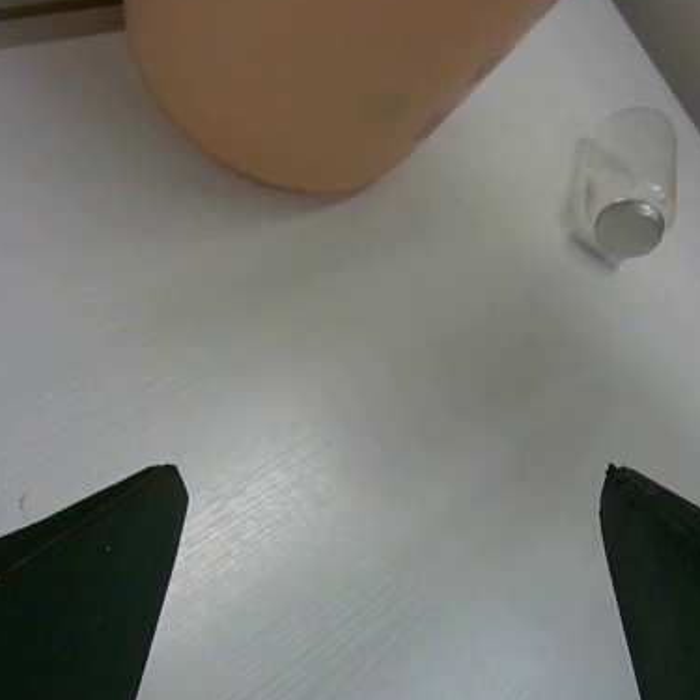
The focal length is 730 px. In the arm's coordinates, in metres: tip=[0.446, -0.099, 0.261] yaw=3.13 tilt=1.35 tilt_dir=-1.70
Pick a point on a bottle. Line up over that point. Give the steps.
Bottle: at (305, 60)
Spot straight below the gripper: (168, 638)
Error right in the picture: about 0.008 m
Error up in the picture: about 0.257 m
Picture right, in the arm's axes = (cos(yaw), sin(yaw)) = (cos(3.13), sin(3.13)) = (-1.000, 0.012)
Picture up, in the arm's axes = (-sin(yaw), cos(yaw)) = (-0.012, -1.000)
Move = error right * picture right + error up * picture up = 0.008 * (-1.000, 0.012) + 0.257 * (-0.012, -1.000) = (-0.011, -0.257) m
New position = tip + move = (0.446, -0.099) + (-0.011, -0.257) = (0.435, -0.356) m
Length of the move = sqrt((-0.011)^2 + (-0.257)^2) = 0.257 m
Lined up to begin with (within 0.02 m)? 0.257 >= 0.02, so no
